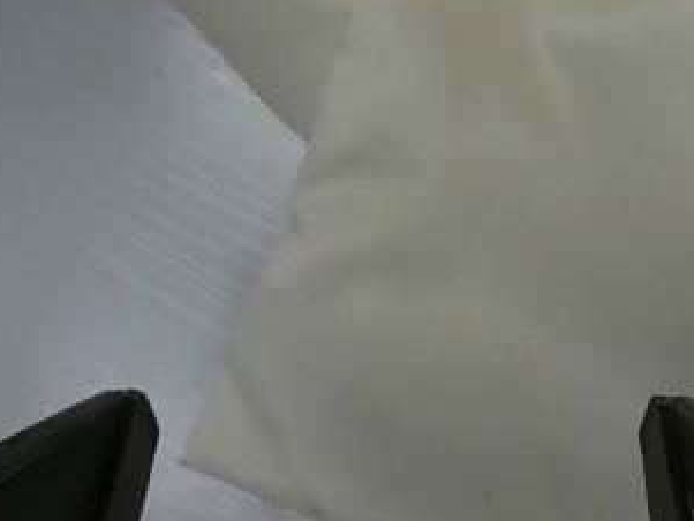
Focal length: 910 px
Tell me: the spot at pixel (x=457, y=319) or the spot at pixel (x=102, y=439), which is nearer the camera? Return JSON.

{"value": "spot at pixel (x=102, y=439)"}

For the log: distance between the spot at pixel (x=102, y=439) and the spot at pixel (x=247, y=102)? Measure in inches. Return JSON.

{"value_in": 5.0}

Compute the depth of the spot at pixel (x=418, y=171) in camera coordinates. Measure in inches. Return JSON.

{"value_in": 9.5}

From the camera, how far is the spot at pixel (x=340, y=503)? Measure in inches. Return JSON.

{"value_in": 9.8}

